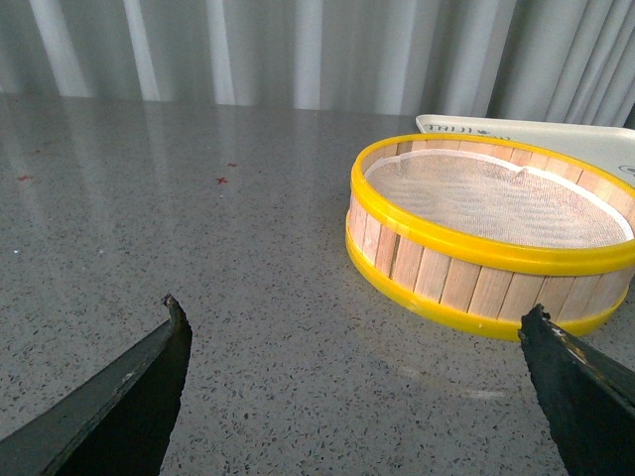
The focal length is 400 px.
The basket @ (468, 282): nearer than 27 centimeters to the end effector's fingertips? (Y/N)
Y.
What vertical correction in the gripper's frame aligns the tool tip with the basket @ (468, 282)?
6.8 centimeters down.
